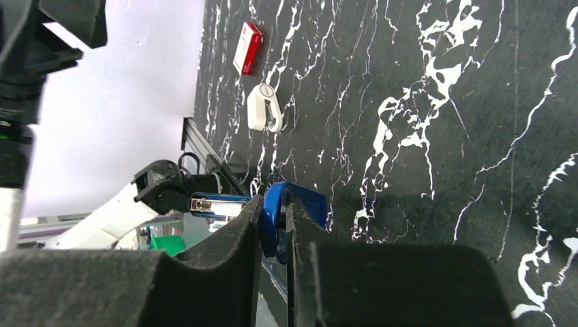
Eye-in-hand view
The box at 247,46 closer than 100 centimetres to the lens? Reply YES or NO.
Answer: YES.
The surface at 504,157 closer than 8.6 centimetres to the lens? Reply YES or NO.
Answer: NO.
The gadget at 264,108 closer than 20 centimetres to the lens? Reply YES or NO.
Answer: NO.
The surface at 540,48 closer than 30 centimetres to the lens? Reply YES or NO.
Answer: YES.
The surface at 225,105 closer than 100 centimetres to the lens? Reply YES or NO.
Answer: YES.
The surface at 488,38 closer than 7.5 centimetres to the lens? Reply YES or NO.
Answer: NO.
